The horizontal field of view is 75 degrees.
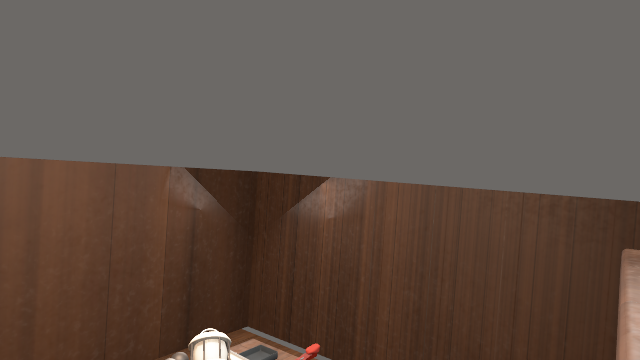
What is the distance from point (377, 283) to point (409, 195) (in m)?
0.92

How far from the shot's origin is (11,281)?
306.9 centimetres

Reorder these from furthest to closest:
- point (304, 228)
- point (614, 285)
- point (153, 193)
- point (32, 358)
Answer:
point (304, 228) > point (153, 193) > point (32, 358) > point (614, 285)

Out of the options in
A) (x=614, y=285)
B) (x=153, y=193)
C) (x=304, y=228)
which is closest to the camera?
(x=614, y=285)

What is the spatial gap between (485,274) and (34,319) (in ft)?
11.81

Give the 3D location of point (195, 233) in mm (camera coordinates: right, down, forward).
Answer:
(-1307, 562, 4367)

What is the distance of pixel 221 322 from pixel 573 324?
11.399 feet

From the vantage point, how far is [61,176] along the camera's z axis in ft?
10.80

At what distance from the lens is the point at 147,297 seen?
397.0 cm

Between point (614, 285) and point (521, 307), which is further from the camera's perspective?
point (521, 307)

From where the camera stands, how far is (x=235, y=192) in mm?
4778

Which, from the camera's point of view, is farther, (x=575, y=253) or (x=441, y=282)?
(x=441, y=282)

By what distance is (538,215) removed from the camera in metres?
3.24

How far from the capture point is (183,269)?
427.8cm

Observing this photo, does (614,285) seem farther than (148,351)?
No

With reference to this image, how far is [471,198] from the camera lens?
354.4cm

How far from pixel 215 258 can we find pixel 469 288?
2655mm

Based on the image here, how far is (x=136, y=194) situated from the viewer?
3809 millimetres

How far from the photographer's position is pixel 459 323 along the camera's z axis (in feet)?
11.74

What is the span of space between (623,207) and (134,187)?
3.92m

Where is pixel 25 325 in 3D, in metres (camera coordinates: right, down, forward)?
(-2.238, 1.106, 3.161)

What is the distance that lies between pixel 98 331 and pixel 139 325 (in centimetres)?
38.5

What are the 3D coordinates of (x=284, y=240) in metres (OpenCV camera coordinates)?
(-0.407, 0.694, 4.769)
